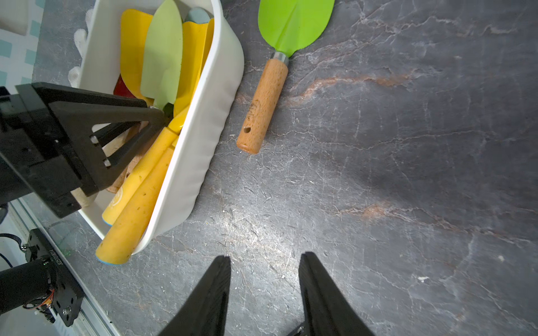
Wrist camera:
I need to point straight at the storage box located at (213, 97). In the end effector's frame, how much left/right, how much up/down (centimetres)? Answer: left by 4.6 cm, up by 6.2 cm
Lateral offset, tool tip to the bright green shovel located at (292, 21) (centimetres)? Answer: right by 2.4 cm
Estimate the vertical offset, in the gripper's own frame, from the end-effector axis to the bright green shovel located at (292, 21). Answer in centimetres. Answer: up by 12.0 cm
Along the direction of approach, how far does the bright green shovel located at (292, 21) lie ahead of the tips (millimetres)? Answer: 152 mm
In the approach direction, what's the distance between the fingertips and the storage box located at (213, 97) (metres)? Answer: 0.109 m
